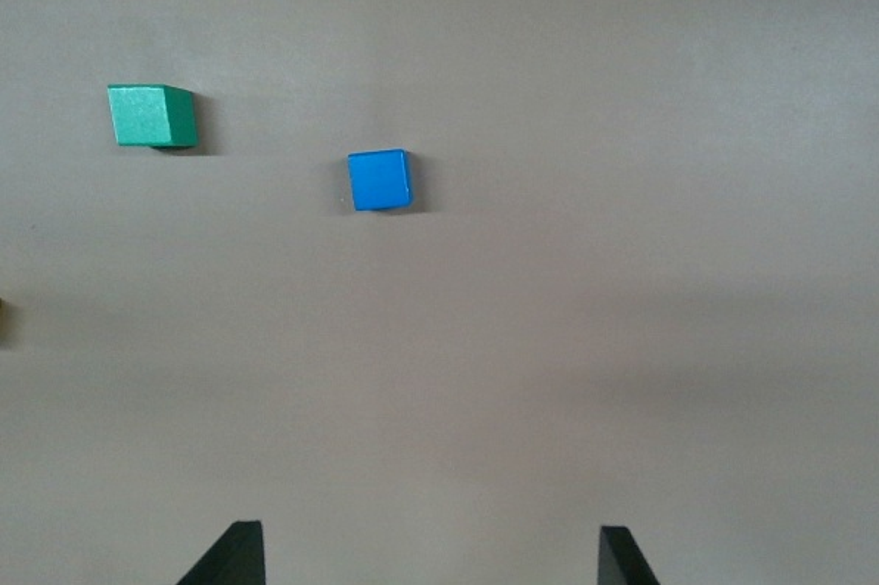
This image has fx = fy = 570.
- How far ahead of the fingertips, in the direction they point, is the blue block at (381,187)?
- 14.2 inches.
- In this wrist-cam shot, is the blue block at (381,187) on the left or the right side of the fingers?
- Left.
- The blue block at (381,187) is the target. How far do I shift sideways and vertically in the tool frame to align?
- Left: 2.7 inches / up: 5.7 inches.
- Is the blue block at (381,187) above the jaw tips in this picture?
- Yes.
